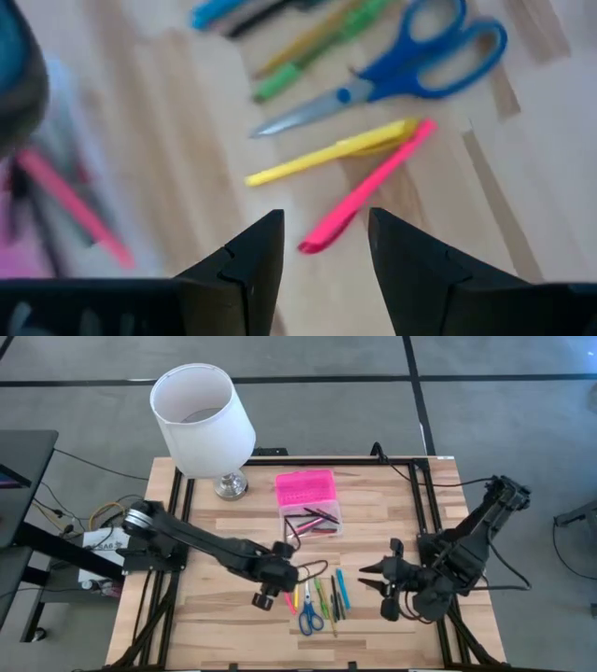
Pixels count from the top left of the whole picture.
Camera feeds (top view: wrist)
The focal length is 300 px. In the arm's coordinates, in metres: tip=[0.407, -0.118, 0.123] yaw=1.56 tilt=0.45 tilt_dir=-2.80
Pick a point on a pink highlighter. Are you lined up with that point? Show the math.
Pink highlighter: at (366, 187)
Going straight down, the gripper lands at: (341, 207)
Offset right in the image ~ 0.019 m
Offset up in the image ~ 0.015 m
Image right, in the arm's axes = (cos(yaw), sin(yaw)) = (cos(1.56), sin(1.56)) = (0.011, 1.000)
Image up, in the arm's axes = (-sin(yaw), cos(yaw)) = (-1.000, 0.011)
Move = offset right * image right + offset up * image up = 0.019 * (0.011, 1.000) + 0.015 * (-1.000, 0.011) = (-0.015, 0.019) m
Goal = tip + move = (0.407, -0.118) + (-0.015, 0.019) = (0.392, -0.099) m
Distance to move = sqrt((-0.015)**2 + 0.019**2) = 0.024 m
Lined up (within 0.02 m)? 0.024 >= 0.02, so no
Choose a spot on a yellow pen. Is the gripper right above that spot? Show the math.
Yellow pen: at (332, 152)
Going straight down, the gripper lands at: (341, 207)
Offset right in the image ~ -0.006 m
Offset up in the image ~ 0.042 m
Image right, in the arm's axes = (cos(yaw), sin(yaw)) = (cos(1.56), sin(1.56)) = (0.011, 1.000)
Image up, in the arm's axes = (-sin(yaw), cos(yaw)) = (-1.000, 0.011)
Move = offset right * image right + offset up * image up = -0.006 * (0.011, 1.000) + 0.042 * (-1.000, 0.011) = (-0.042, -0.006) m
Goal = tip + move = (0.407, -0.118) + (-0.042, -0.006) = (0.365, -0.124) m
Distance to move = sqrt((-0.042)**2 + (-0.006)**2) = 0.042 m
Lined up (within 0.02 m)? 0.042 >= 0.02, so no
